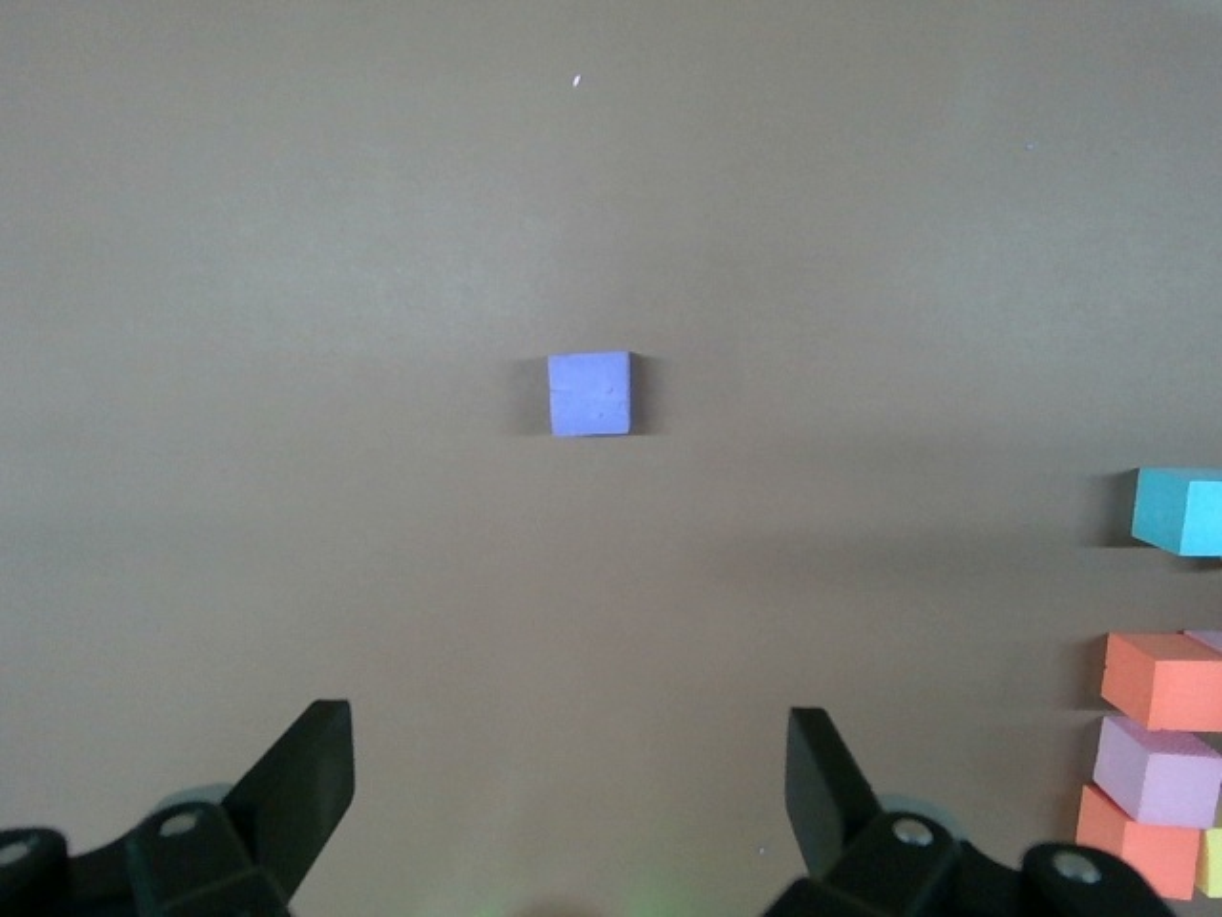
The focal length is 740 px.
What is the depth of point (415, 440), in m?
0.633
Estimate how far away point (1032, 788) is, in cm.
66.0
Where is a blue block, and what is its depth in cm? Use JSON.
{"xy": [1177, 514], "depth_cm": 56.2}
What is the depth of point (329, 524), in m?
0.648
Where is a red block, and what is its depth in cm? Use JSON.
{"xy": [1159, 677], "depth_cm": 57.9}
